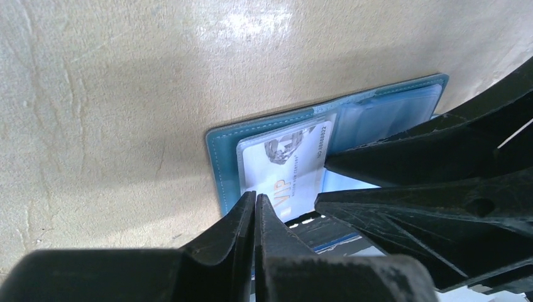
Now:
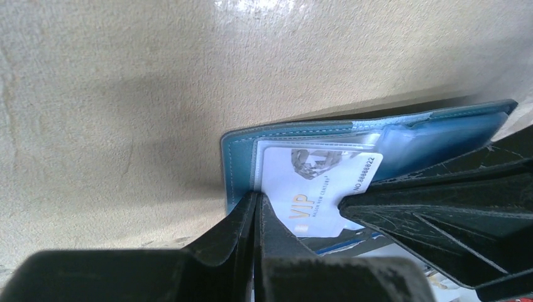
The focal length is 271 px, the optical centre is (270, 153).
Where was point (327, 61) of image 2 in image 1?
[306, 66]
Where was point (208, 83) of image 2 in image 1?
[218, 92]
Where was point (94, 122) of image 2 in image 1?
[137, 128]
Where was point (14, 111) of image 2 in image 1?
[86, 123]
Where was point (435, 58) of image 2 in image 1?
[396, 54]
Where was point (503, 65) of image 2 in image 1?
[460, 54]
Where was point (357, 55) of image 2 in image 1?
[330, 59]
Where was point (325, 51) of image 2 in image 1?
[303, 59]
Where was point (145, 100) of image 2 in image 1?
[173, 108]
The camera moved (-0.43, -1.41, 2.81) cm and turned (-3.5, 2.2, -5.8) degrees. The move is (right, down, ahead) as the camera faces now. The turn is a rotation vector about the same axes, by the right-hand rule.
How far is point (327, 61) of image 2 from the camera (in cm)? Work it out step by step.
In image 1: (306, 66)
Lens distortion: small
Corrected for the turn = (306, 66) rotated by (3.5, -2.2, 5.8) degrees = (306, 52)
Shift in x = 306 - 327 = -21 px
Pixels from centre = 306 - 270 = 36 px
Depth = (focal length * move right - pixels from centre * move ahead) / shift = (271 * (-0.43) - 36 * 2.81) / (-21) = (-116.53 - 101.16) / (-21) = -217.69 / (-21) = 10.4 cm
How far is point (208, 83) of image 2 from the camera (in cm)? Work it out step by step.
In image 1: (218, 92)
Lens distortion: small
Corrected for the turn = (218, 92) rotated by (3.5, -2.2, 5.8) degrees = (214, 68)
Shift in y = 68 - 83 = -15 px
Pixels from centre = 68 - 153 = -85 px
Depth = (focal length * move down - pixels from centre * move ahead) / shift = (271 * (-1.41) - (-85) * 2.81) / (-15) = (-382.11 - (-238.85)) / (-15) = -143.26 / (-15) = 9.6 cm
